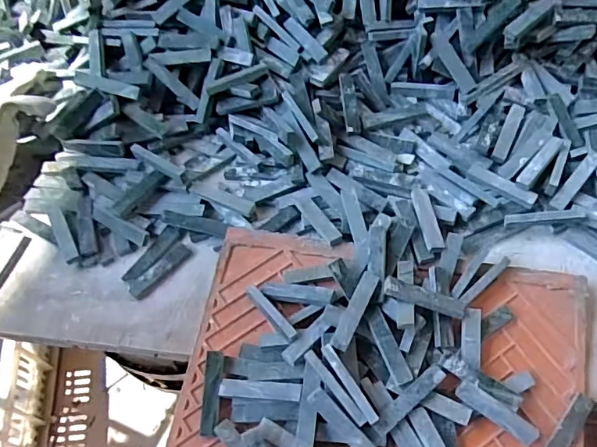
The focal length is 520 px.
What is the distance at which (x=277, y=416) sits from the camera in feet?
1.242

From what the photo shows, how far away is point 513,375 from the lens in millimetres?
371

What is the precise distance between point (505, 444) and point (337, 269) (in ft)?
0.588

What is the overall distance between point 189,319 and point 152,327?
30 mm

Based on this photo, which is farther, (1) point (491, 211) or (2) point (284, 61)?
(2) point (284, 61)

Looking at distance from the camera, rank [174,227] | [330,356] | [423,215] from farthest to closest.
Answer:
1. [174,227]
2. [423,215]
3. [330,356]

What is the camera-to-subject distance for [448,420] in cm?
35.8

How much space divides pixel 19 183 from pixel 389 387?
0.386 metres

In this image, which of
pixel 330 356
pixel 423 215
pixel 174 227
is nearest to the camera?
pixel 330 356

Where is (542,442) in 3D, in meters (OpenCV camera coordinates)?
(0.176, 0.158, 0.347)

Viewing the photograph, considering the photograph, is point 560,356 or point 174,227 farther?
point 174,227

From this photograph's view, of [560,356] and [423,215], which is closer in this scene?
[560,356]

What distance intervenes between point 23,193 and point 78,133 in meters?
0.074

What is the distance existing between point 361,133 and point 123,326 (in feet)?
0.890

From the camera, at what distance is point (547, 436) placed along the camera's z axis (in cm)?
34.8

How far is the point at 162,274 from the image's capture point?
45.9 cm

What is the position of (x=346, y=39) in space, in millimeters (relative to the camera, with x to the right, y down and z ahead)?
(50, -177, 530)

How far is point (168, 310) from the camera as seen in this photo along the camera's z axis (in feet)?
1.450

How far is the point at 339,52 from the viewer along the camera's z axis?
1.728 feet

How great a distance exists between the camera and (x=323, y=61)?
51.4 cm

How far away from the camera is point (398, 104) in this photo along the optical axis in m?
0.520

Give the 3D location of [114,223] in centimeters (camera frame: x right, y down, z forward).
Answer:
(-15.9, 0.3, 47.9)

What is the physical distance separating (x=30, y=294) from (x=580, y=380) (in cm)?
45.0
